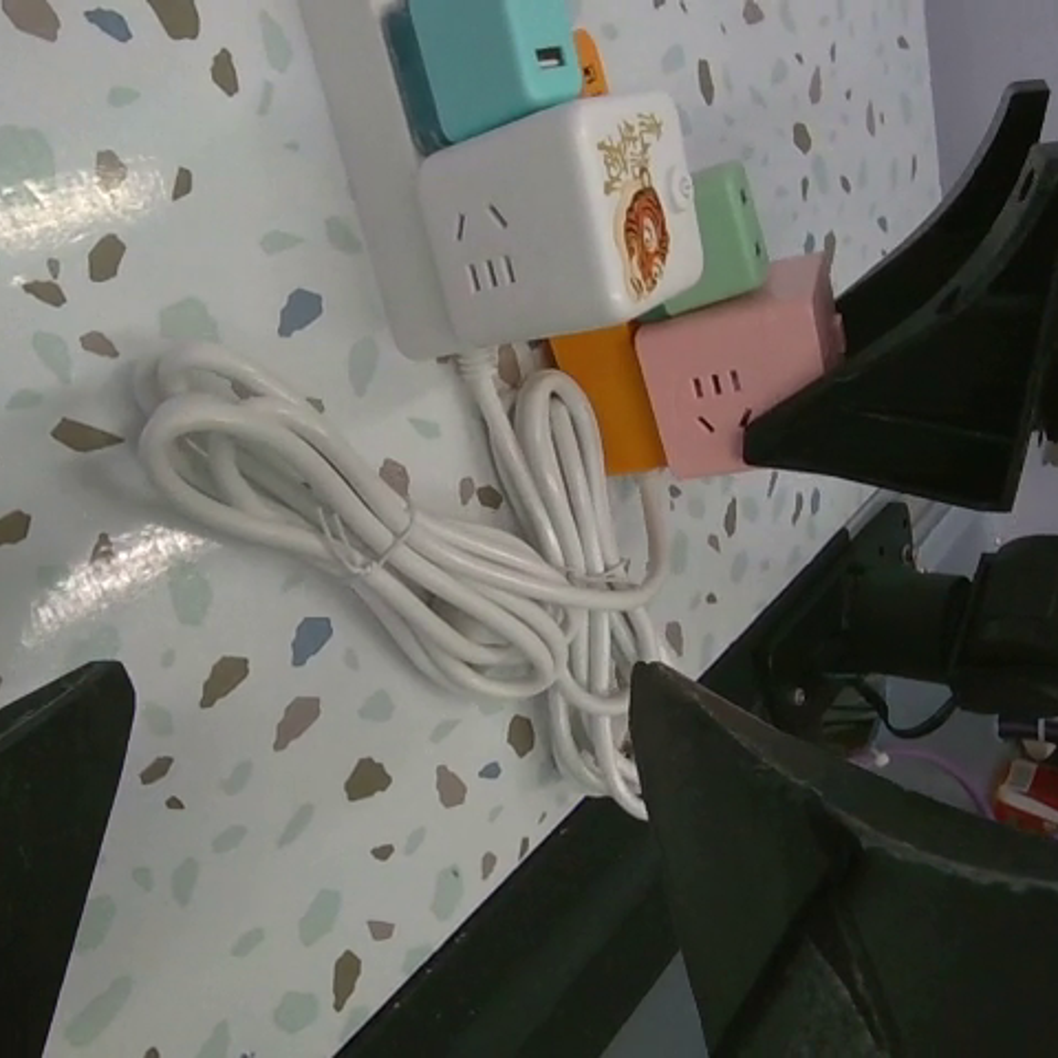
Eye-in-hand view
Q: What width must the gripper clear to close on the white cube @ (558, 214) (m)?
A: 0.075 meters.
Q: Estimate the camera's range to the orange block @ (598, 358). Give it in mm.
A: 316 millimeters.
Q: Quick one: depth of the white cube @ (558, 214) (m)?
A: 0.220 meters.
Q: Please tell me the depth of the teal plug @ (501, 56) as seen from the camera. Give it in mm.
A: 220 millimeters.
